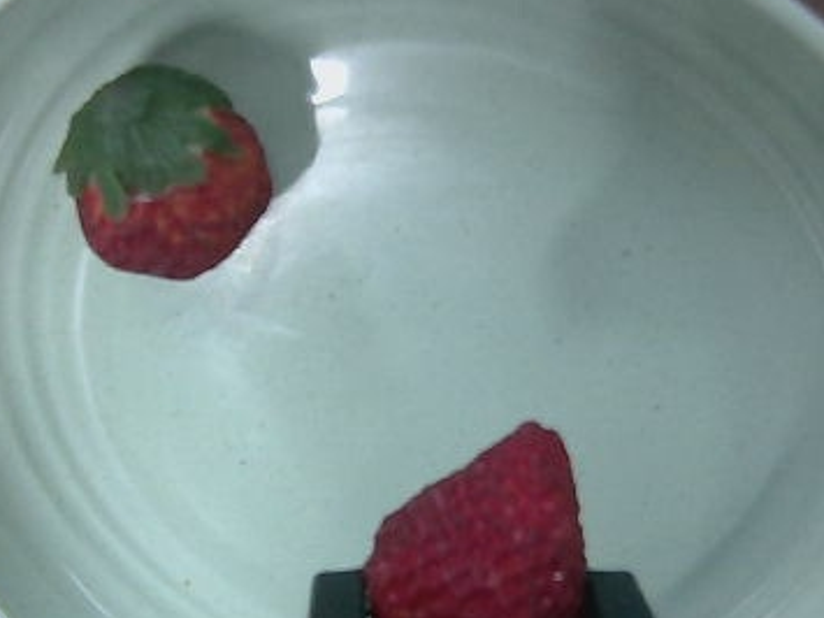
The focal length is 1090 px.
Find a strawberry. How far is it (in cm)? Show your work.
Pixel: (161, 163)
Opposite edges: (89, 102), (235, 248)
Size in pixels = √((235 − 89)² + (248 − 102)²) = 206 px
Real size ≈ 3.1 cm
Depth = focal length × real size ÷ size in pixels = 1090 × 3.1 ÷ 206 = 16.4 cm
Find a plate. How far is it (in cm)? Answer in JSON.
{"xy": [604, 198], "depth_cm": 17.1}
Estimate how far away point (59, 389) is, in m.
0.214
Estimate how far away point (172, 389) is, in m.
0.211
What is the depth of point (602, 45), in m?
0.154
